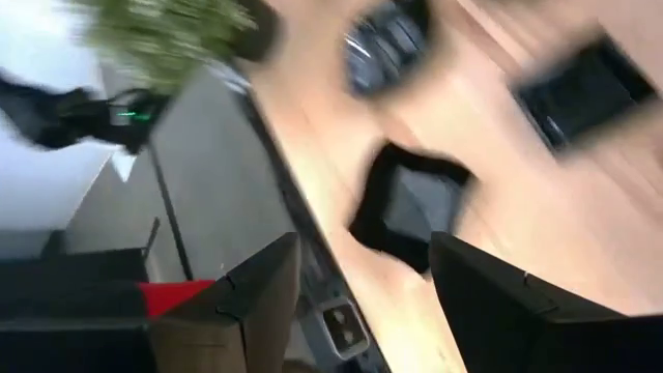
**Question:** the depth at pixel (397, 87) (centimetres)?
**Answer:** 30.7

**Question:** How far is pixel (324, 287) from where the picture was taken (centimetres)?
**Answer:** 31.4

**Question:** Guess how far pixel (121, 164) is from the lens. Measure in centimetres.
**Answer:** 249.8

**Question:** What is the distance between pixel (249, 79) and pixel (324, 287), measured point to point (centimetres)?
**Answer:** 27.9

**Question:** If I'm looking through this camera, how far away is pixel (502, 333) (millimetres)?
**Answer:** 67

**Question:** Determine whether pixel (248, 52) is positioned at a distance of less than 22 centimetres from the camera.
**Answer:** No.

